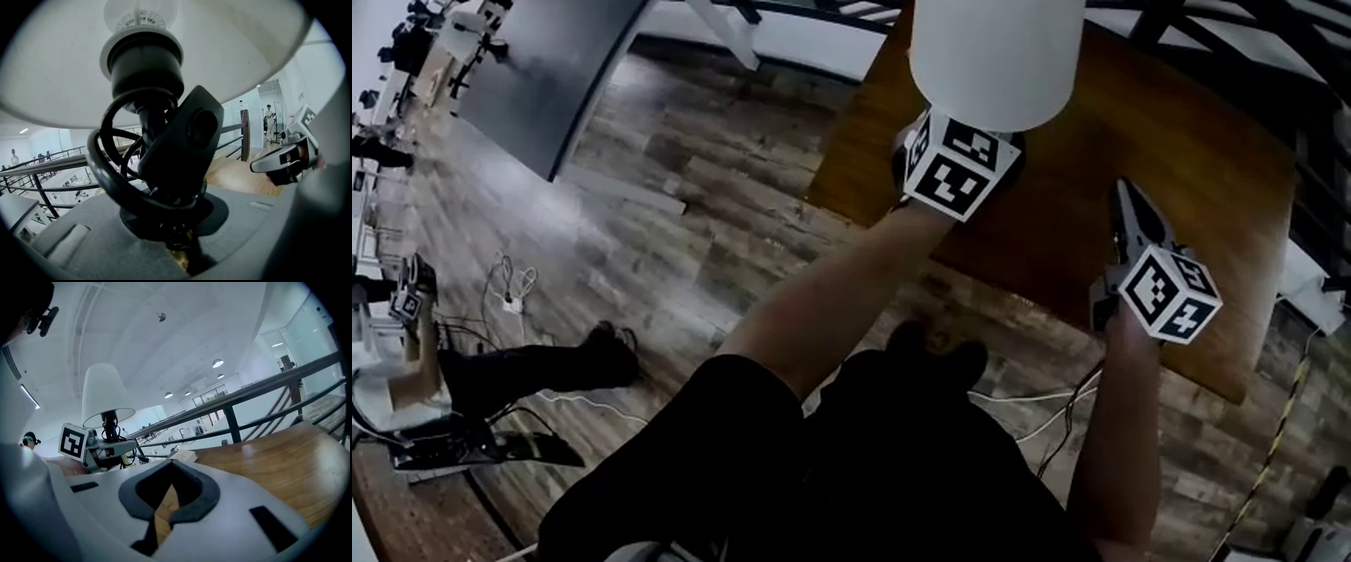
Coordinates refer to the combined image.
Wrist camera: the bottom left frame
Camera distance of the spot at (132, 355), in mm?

The camera is 2231 mm from the spot at (132, 355).

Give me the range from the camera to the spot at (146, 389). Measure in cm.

That's 460 cm.

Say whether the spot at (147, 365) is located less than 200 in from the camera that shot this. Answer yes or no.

yes

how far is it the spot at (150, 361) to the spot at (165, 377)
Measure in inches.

It's about 57 in.

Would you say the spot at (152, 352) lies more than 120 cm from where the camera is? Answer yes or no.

yes

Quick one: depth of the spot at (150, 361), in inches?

Looks like 114 in.

